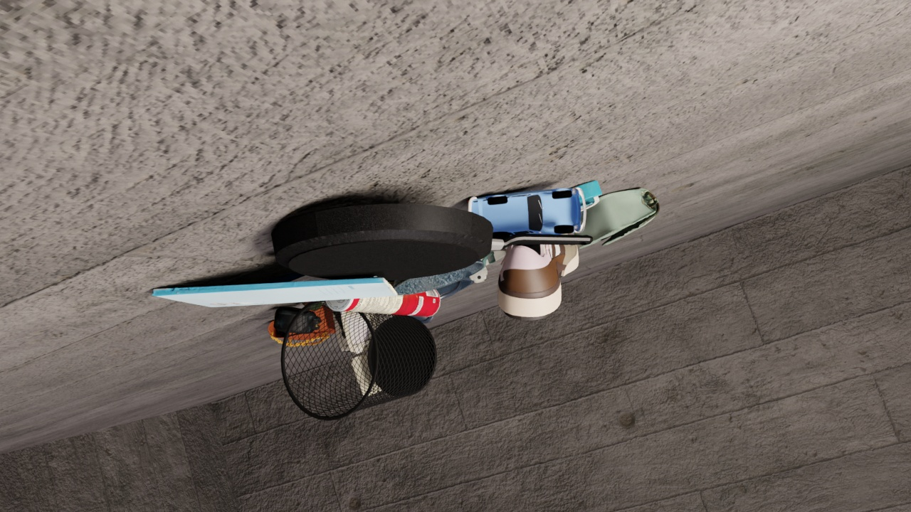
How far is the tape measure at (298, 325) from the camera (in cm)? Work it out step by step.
Edge pixels: (274, 318), (321, 321)
Real size ≈ 7.8 cm
Size in pixels = √((321 − 274)² + (321 − 318)²) = 47 px
Focal length ≈ 650 px
Distance from the camera = focal length × real size / size in pixels = 650 × 7.8 / 47 = 107.9 cm
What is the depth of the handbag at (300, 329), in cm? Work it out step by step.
Edge pixels: (267, 329), (335, 323)
Real size ≈ 13.5 cm
Size in pixels = √((335 − 267)² + (329 − 323)²) = 68 px
Distance from the camera = focal length × real size / size in pixels = 650 × 13.5 / 68 = 129.0 cm
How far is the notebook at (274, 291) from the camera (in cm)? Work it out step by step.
Edge pixels: (153, 296), (390, 285)
Real size ≈ 28.8 cm
Size in pixels = √((390 − 153)² + (296 − 285)²) = 237 px
Distance from the camera = focal length × real size / size in pixels = 650 × 28.8 / 237 = 79.0 cm
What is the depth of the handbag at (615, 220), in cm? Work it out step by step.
Edge pixels: (582, 233), (654, 195)
Real size ≈ 13.5 cm
Size in pixels = √((654 − 582)² + (233 − 195)²) = 81 px
Distance from the camera = focal length × real size / size in pixels = 650 × 13.5 / 81 = 108.3 cm
